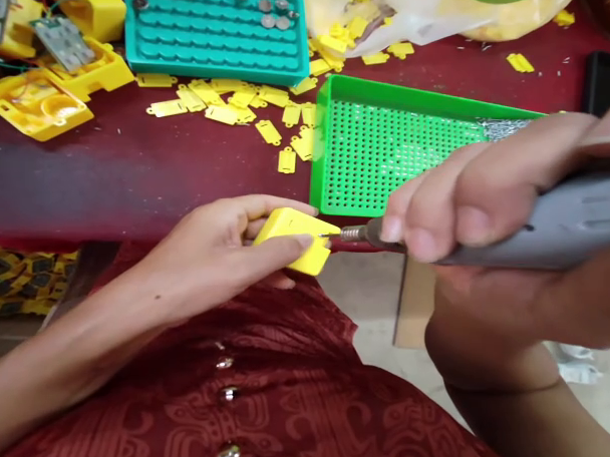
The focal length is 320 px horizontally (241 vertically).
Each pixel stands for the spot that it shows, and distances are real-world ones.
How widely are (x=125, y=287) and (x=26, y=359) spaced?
5.4 centimetres

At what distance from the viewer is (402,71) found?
303mm

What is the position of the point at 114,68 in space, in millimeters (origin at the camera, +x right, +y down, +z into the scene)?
(-126, -141, 193)

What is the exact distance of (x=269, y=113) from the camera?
0.845 feet

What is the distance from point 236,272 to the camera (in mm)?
150

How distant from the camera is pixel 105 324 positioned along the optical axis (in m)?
0.140

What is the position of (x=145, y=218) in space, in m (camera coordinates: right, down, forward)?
(-0.118, -0.011, 0.231)

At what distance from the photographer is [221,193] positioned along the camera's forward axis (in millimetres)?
248

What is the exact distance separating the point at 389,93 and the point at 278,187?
135 millimetres

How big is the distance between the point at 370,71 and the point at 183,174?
0.218 m

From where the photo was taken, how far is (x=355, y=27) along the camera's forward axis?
10.88 inches

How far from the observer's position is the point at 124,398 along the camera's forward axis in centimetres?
15.9

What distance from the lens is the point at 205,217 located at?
168 mm

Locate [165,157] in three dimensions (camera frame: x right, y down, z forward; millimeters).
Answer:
(-108, -73, 235)

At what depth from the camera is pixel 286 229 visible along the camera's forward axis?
0.634 feet

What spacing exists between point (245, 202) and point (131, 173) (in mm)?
106
